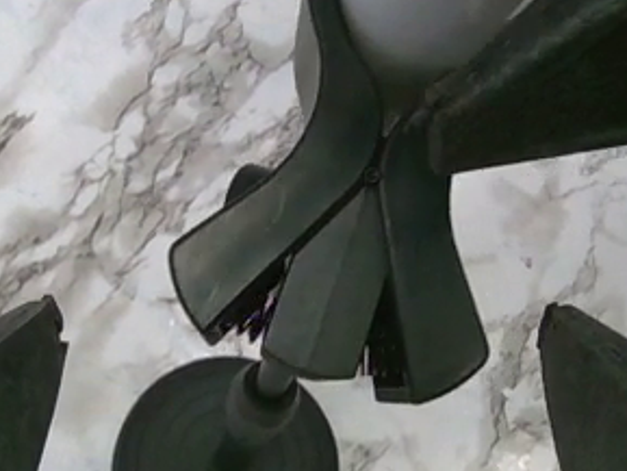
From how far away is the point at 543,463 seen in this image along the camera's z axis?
45.8cm

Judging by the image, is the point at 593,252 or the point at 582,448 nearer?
the point at 582,448

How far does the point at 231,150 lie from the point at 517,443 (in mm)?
231

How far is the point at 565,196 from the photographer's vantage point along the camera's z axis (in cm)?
53.5

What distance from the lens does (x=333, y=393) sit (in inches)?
17.75

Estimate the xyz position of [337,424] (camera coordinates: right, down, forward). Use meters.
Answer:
(0.013, 0.098, 0.444)

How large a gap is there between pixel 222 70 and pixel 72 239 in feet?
0.468

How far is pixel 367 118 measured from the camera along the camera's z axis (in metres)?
0.136

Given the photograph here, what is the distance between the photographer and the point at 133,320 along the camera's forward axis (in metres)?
0.446

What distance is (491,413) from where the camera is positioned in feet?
1.521

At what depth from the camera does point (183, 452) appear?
408mm

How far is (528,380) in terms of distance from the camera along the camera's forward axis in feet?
1.564

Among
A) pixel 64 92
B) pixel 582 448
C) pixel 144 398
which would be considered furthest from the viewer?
pixel 64 92

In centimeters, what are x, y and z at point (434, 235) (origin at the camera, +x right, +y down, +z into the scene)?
(2.0, 0.0, 14.1)

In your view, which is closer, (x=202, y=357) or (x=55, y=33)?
(x=202, y=357)

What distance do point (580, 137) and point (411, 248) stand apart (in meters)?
0.037

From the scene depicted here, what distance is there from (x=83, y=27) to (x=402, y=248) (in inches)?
16.85

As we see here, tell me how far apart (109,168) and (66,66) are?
0.073 metres

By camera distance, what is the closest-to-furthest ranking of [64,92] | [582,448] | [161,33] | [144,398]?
1. [582,448]
2. [144,398]
3. [64,92]
4. [161,33]

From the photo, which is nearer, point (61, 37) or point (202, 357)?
point (202, 357)

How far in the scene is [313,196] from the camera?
136 mm

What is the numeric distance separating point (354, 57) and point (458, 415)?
35.3cm

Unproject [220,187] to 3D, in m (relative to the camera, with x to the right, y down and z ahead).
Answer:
(-0.053, -0.027, 0.489)
